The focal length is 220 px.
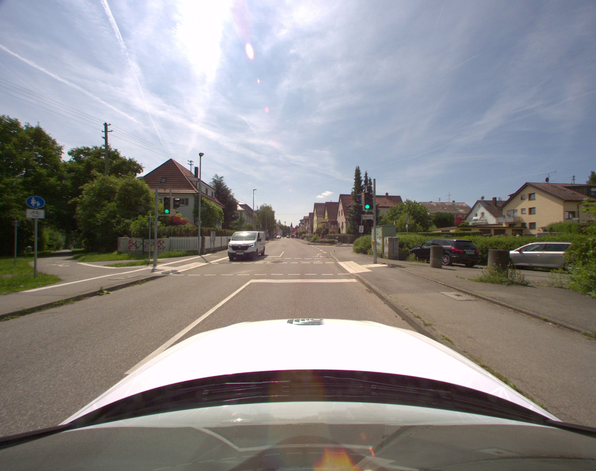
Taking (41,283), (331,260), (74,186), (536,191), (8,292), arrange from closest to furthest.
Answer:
1. (8,292)
2. (41,283)
3. (331,260)
4. (74,186)
5. (536,191)

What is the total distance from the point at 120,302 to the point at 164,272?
500 centimetres

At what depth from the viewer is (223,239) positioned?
23.5 metres

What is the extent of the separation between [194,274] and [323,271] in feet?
19.1

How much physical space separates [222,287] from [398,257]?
1084cm

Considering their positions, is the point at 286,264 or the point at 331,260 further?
the point at 331,260

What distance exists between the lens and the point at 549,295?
203 inches

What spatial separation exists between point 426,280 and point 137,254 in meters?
19.7

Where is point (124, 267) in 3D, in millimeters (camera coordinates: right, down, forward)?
(-9579, 1779, 11986)

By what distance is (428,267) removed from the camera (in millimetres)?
10088

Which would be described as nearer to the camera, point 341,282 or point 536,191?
point 341,282

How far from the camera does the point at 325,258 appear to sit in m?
16.3

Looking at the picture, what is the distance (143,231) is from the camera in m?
17.4

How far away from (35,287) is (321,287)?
862 cm

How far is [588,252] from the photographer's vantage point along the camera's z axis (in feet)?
19.1

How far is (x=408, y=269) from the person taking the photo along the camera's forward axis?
8.91 metres

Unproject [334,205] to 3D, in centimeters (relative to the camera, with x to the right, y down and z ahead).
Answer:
(988, -871, 6839)

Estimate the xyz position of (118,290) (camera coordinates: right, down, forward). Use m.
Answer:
(-5.58, 1.68, 6.75)

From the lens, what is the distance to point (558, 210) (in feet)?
122

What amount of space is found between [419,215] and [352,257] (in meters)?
30.8

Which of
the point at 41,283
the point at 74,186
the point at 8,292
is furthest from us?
the point at 74,186

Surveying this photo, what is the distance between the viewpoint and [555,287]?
256 inches

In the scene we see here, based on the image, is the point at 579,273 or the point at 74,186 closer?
the point at 579,273
